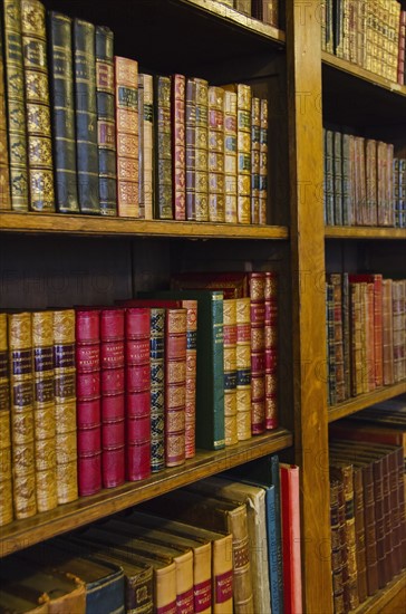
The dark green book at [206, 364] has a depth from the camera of 152 cm.
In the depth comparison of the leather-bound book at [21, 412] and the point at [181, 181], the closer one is the leather-bound book at [21, 412].
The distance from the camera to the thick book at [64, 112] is 130 cm.
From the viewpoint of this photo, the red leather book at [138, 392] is 139 cm away.
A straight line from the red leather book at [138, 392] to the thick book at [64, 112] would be 37 cm long.
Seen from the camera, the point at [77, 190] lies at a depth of 132 cm.
